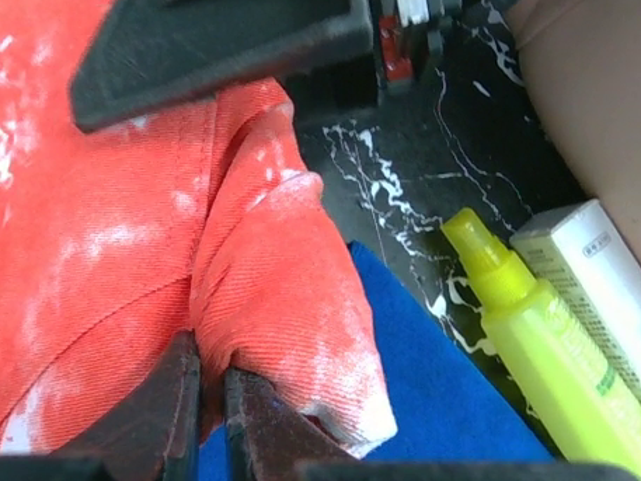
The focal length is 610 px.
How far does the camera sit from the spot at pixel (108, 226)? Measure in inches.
Seen from the camera, the spot at pixel (108, 226) lies at a depth of 6 in.

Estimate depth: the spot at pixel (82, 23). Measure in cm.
The spot at pixel (82, 23) sits 19 cm from the camera.

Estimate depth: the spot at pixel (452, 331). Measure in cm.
The distance from the camera to the spot at pixel (452, 331) is 28 cm.

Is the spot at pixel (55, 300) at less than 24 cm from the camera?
yes

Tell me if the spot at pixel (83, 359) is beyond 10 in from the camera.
no

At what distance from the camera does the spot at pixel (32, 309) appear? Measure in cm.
The range from the camera to the spot at pixel (32, 309) is 16 cm.

